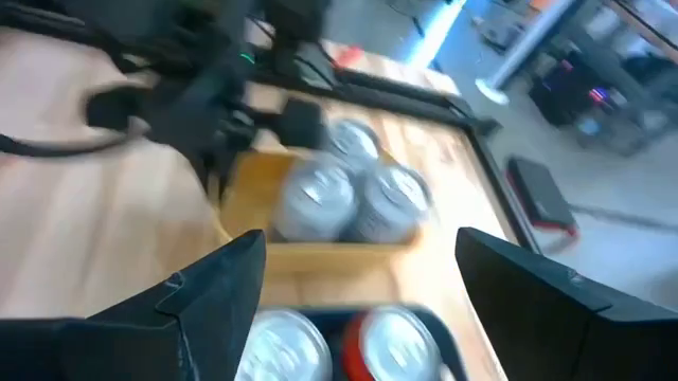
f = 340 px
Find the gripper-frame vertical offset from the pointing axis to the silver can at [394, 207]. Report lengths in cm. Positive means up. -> -6.5
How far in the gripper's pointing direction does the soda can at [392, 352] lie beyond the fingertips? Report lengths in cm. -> 7.0
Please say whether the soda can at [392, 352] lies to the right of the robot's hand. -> Yes.
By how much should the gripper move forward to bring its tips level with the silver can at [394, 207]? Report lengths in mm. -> 178
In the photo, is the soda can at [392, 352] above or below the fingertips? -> Below.
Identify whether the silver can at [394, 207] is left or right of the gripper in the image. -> right
